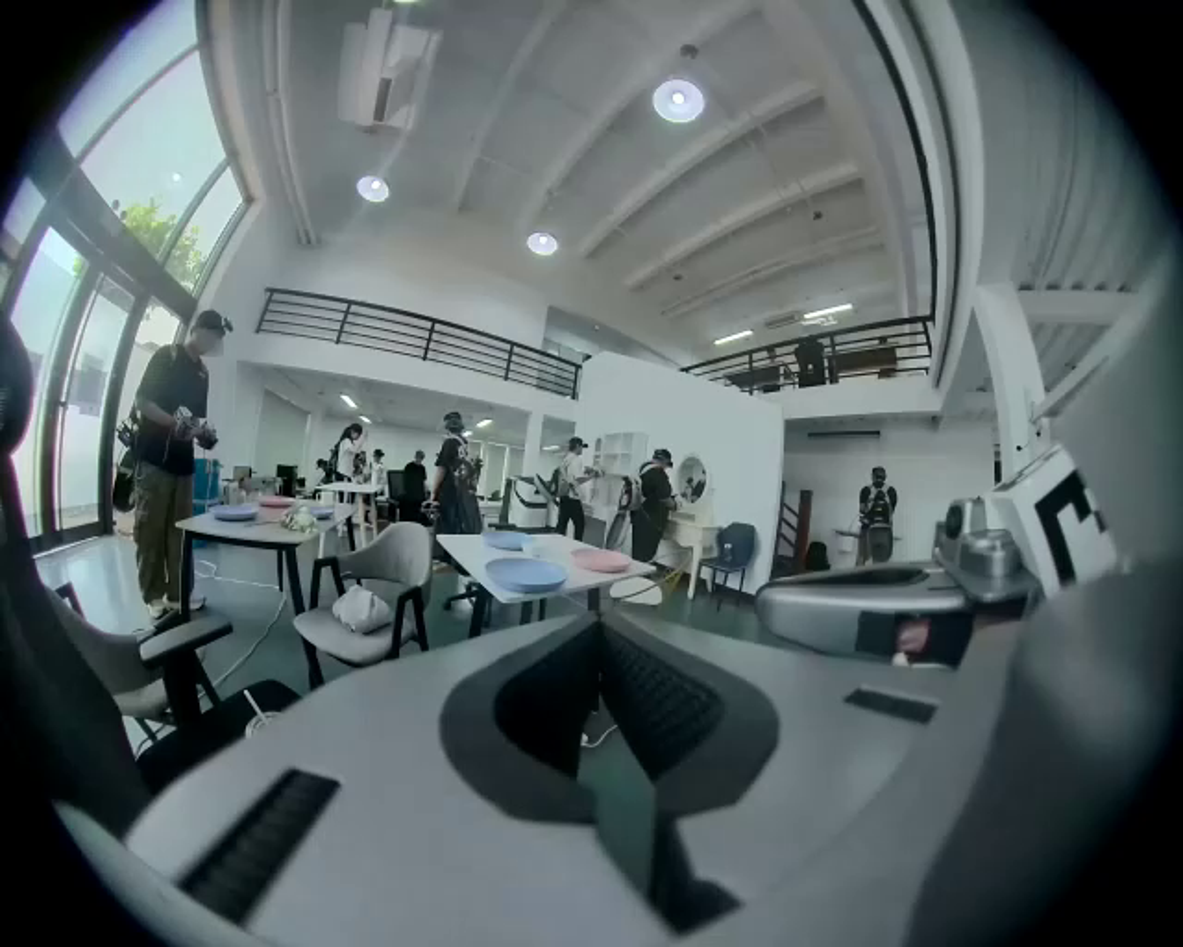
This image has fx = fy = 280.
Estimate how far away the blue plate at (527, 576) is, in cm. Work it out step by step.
True size ≈ 23.3 cm
Edge pixels: (487, 571), (564, 581)
Size in pixels = sqrt((564 - 487)^2 + (581 - 571)^2) = 78 px
Depth = focal length * true size / size in pixels = 280 * 23.3 / 78 = 83.6 cm
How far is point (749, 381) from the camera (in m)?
4.19
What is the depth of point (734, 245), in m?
4.33
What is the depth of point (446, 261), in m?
4.12
